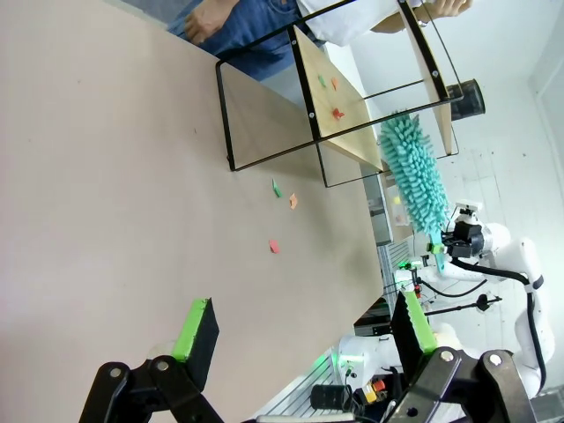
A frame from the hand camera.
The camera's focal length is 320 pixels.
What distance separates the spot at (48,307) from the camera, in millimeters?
222
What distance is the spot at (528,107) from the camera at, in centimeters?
267.4
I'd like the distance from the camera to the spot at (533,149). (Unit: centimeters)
268.5
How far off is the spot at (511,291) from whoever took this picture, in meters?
2.830
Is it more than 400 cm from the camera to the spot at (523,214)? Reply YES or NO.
NO
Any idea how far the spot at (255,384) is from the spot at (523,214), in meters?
3.554
